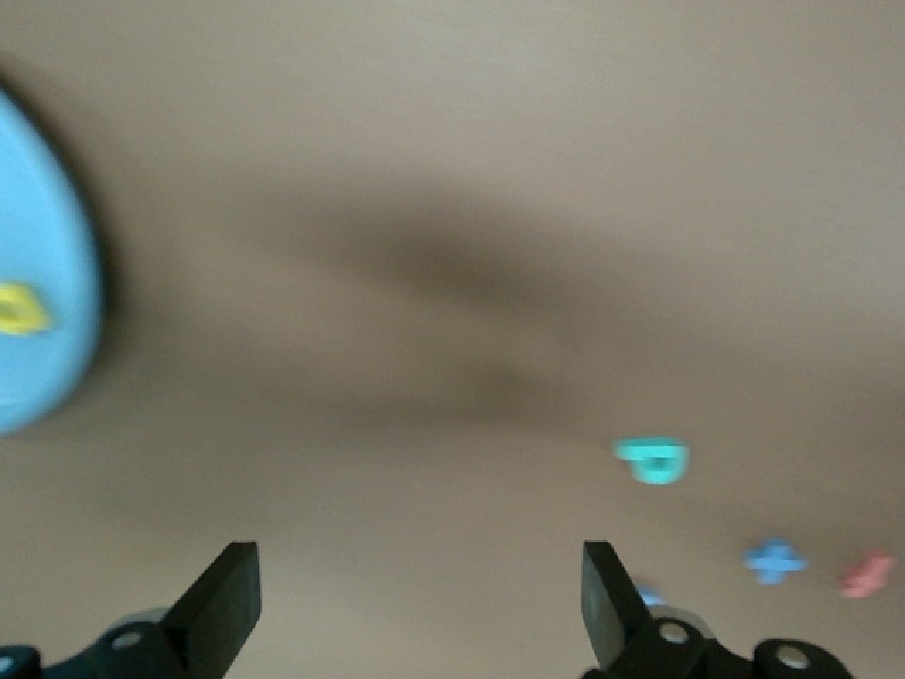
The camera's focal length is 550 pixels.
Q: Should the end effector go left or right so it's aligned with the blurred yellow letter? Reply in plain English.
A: Relative to my fingers, the blurred yellow letter is on my left.
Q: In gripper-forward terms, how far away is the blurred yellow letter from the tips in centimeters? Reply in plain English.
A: To be level with the blurred yellow letter, the gripper must still advance 10cm.
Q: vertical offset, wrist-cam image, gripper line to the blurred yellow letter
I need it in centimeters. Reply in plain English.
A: On the wrist cam picture, the blurred yellow letter is away from where the fingers aim, vertically, by 7cm up.
